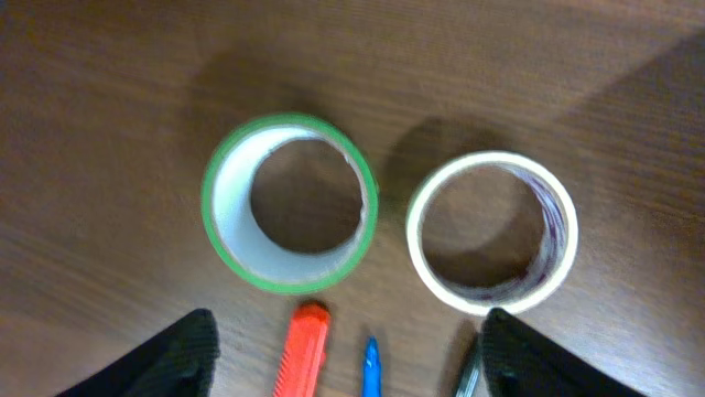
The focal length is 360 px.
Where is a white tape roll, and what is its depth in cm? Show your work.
Pixel: (518, 293)
Opposite edges: (407, 233), (577, 233)
Size in pixels = 577 - 407 = 170 px
True size ≈ 9.0 cm
Distance from the camera = focal length × true size / size in pixels = 360 × 9.0 / 170 = 19.1 cm
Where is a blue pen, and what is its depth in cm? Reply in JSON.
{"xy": [372, 364], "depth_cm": 23.1}
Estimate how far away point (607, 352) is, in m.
0.220
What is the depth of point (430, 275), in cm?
20.3
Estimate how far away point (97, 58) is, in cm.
23.5
